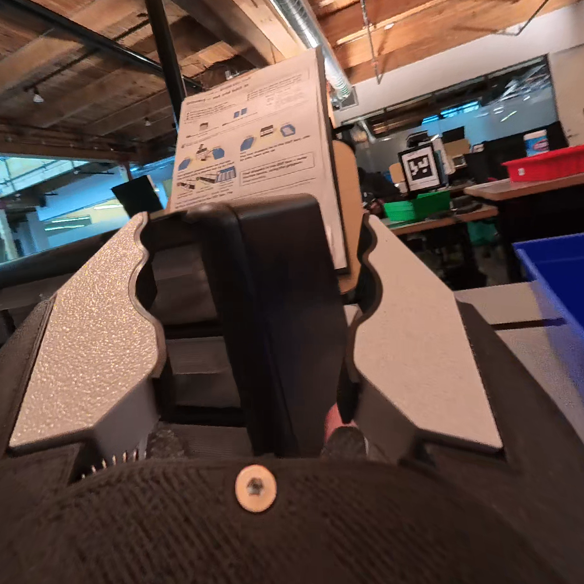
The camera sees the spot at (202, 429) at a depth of 19.3 cm.
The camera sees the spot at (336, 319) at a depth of 27.8 cm.
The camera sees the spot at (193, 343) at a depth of 17.8 cm.
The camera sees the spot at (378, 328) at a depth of 8.4 cm.
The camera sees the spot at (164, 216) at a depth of 15.0 cm.
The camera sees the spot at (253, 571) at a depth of 4.7 cm.
